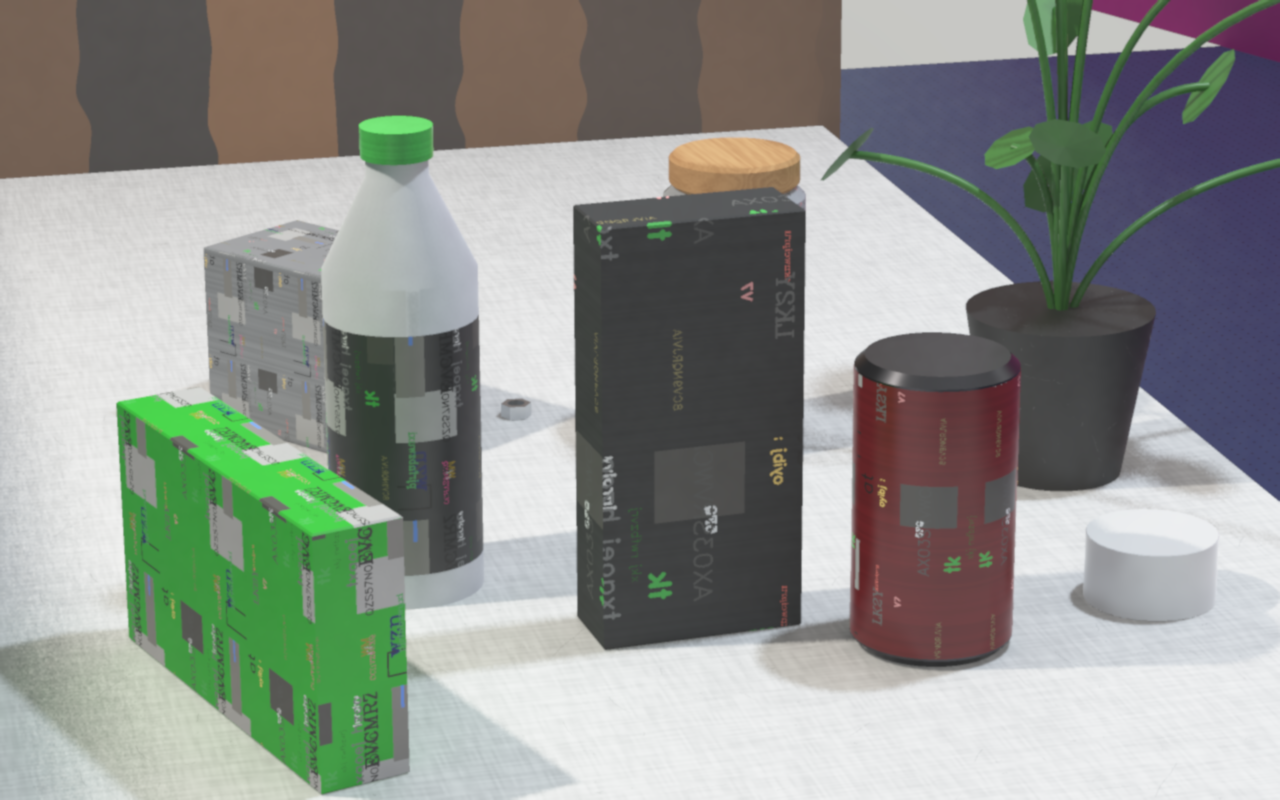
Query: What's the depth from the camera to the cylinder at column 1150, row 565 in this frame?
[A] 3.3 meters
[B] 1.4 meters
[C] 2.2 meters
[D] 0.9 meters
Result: B
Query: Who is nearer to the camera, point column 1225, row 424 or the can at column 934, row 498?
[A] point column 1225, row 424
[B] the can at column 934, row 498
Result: B
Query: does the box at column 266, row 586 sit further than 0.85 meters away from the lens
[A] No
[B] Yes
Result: B
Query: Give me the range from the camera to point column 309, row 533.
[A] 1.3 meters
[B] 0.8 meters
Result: A
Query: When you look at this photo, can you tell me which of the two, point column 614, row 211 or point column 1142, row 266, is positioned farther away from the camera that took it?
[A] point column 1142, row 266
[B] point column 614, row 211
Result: A
